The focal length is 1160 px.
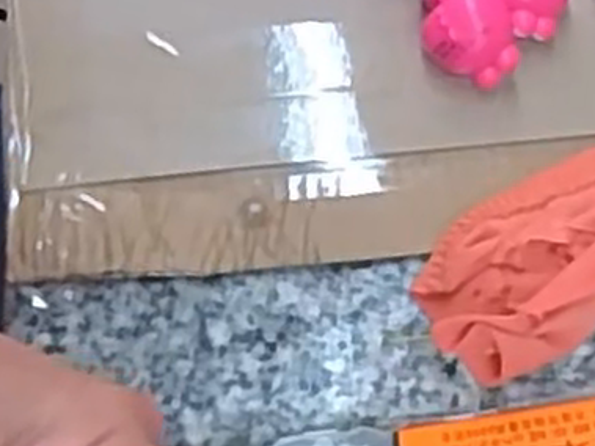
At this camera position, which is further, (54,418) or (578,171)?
(578,171)

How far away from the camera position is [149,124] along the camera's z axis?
32.6 cm

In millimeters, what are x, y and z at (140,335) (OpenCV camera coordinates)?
(-40, 29, 315)

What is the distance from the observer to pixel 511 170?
316mm

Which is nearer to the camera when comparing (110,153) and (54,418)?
(54,418)

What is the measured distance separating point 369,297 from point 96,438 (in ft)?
0.300

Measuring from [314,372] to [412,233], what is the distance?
0.146 feet

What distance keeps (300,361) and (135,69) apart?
0.308 ft

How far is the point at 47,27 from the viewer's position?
334 millimetres

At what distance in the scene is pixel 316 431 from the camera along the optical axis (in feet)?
1.002

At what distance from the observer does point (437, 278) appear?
306mm

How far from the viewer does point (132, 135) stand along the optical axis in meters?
0.325

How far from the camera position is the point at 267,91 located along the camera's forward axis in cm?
32.4

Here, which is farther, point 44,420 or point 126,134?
point 126,134

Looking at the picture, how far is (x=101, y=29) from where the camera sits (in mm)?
333

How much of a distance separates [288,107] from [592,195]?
0.087 m

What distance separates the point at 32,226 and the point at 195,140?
4.8 centimetres

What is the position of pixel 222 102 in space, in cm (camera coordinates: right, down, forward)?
(-2.1, -3.3, 32.5)

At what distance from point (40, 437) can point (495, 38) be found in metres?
0.151

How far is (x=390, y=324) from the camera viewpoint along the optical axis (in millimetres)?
312

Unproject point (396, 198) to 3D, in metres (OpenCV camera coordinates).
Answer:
(0.027, -0.007, 0.315)
